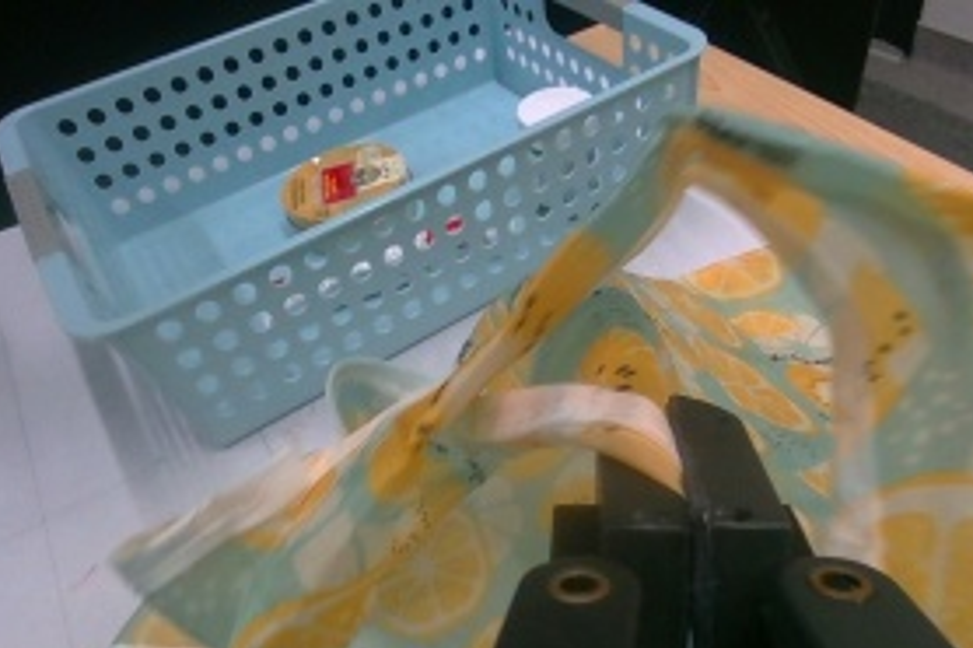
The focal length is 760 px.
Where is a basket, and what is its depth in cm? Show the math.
Pixel: (232, 299)
Endpoints: (52, 302), (693, 67)
Span in pixels = sqrt((693 - 52)**2 + (302 - 67)**2) = 683 px
Real span ~ 28.0 cm
Distance from the camera = focal length * real span / span in pixels = 760 * 28.0 / 683 = 31.2 cm
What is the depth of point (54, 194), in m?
0.357
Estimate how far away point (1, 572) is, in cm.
30.2
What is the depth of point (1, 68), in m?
0.558
